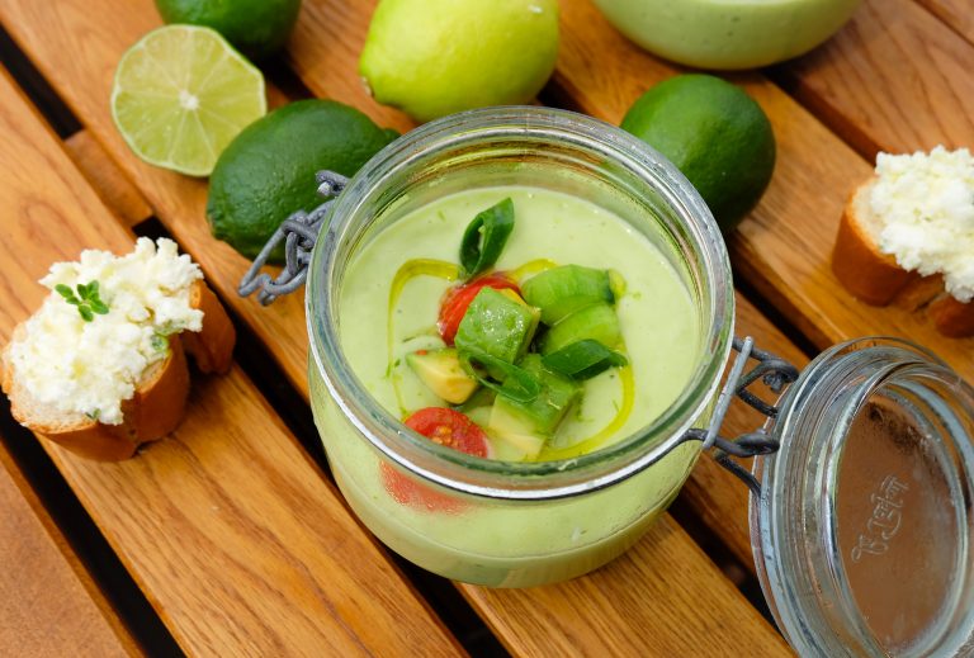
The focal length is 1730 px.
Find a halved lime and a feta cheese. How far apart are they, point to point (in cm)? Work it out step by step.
Halved lime: at (184, 98), depth: about 54.5 cm
Feta cheese: at (112, 335), depth: about 48.0 cm
Gap in the image plane: about 7.5 cm
Depth gap = 54.5 - 48.0 = 6.5 cm
Total distance = sqrt(gap in the image plane^2 + depth gap^2) = sqrt(7.5^2 + 6.5^2) = 9.9 cm
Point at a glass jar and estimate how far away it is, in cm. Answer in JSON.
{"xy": [493, 492], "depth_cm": 41.4}
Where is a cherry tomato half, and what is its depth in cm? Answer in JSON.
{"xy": [441, 435], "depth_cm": 43.0}
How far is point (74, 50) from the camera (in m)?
0.571
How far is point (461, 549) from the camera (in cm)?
43.9
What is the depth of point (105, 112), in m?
0.564
